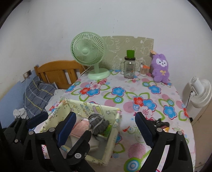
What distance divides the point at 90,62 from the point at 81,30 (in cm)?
34.8

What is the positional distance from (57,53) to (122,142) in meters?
0.932

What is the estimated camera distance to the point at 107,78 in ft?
1.799

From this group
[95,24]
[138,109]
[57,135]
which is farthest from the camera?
[95,24]

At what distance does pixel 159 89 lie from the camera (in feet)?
1.330

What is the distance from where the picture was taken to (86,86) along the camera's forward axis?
0.493 metres

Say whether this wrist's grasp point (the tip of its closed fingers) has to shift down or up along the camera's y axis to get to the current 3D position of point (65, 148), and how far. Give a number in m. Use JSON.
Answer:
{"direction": "down", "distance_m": 0.091}

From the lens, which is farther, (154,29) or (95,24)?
(95,24)

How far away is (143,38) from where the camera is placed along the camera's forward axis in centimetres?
45.0

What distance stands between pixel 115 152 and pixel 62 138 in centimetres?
19.9

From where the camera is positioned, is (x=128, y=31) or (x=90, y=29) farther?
(x=90, y=29)

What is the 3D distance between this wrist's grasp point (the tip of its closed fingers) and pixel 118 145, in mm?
161

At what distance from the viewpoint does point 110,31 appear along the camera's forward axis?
484 millimetres

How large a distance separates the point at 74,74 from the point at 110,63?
375 millimetres

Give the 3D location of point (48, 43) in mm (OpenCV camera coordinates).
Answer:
(-644, -533, 637)

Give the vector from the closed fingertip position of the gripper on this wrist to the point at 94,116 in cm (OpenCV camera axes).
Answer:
(-3.4, 3.7, 9.6)

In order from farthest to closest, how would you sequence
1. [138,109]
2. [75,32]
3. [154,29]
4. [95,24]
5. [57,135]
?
1. [75,32]
2. [95,24]
3. [154,29]
4. [138,109]
5. [57,135]

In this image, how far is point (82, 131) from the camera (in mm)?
221

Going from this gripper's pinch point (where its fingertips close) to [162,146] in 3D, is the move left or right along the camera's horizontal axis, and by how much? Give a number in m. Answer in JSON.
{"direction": "right", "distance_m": 0.047}

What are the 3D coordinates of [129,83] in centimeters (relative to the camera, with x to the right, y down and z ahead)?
(14.8, -4.5, 48.2)

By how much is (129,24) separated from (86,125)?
650mm

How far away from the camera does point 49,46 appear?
2.148ft

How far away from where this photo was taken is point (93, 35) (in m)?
0.354

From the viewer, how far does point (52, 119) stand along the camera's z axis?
0.658ft

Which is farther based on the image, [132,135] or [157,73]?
[157,73]

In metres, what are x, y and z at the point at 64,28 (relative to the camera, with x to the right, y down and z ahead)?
(-0.375, -0.577, 0.512)

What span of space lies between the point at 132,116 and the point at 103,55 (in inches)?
13.96
